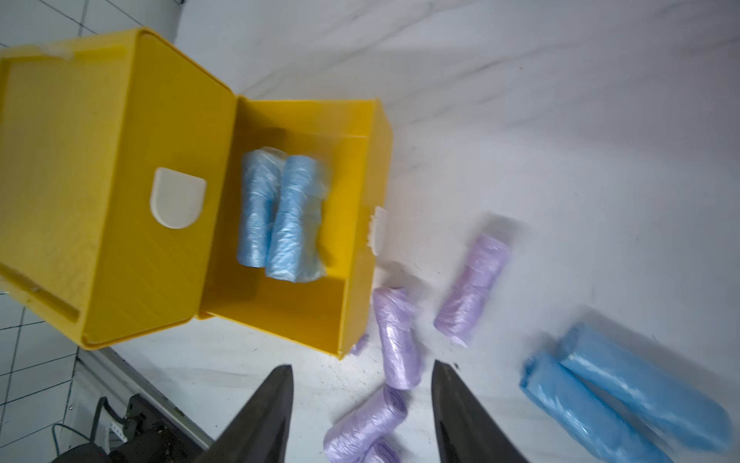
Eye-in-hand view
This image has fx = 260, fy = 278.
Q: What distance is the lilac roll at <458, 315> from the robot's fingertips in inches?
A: 7.5 inches
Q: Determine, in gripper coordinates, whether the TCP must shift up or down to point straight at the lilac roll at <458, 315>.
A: Down
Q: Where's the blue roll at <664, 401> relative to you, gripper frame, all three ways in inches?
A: Right: 9.2 inches / down: 4.4 inches / forward: 2.5 inches
